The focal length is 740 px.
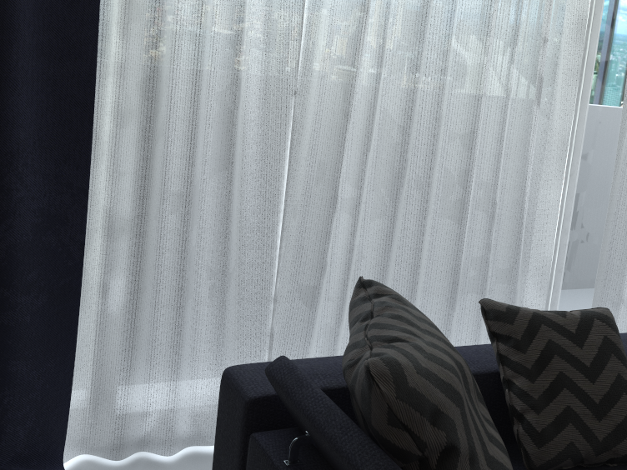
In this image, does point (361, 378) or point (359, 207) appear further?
point (359, 207)

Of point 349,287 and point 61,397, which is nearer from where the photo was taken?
point 61,397

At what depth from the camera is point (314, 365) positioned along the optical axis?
178 centimetres

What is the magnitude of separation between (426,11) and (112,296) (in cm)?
128

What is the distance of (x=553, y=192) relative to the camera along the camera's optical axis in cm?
271

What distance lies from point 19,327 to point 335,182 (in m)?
0.98

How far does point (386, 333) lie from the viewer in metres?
1.42

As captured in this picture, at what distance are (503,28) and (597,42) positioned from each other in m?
0.50

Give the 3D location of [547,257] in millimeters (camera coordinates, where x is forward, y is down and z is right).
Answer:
(2778, 81, 862)

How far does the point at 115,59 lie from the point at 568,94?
1.61 meters

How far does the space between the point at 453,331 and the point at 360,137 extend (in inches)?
32.7

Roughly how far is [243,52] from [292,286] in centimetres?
76

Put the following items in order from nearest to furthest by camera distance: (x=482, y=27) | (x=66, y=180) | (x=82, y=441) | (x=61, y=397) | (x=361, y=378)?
(x=361, y=378), (x=66, y=180), (x=61, y=397), (x=82, y=441), (x=482, y=27)

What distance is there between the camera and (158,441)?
2264mm

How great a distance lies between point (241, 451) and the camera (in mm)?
1631

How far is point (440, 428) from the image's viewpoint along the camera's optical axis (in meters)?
1.25

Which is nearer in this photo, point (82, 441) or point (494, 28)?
point (82, 441)

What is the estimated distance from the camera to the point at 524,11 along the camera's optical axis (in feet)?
8.20

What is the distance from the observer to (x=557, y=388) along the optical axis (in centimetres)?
181

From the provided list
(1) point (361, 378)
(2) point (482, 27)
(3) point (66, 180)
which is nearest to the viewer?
(1) point (361, 378)

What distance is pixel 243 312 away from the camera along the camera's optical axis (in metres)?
2.30

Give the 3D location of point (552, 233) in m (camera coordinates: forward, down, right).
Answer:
(2.76, -0.01, 0.88)

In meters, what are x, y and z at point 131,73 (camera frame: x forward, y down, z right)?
(1.97, -0.44, -0.50)
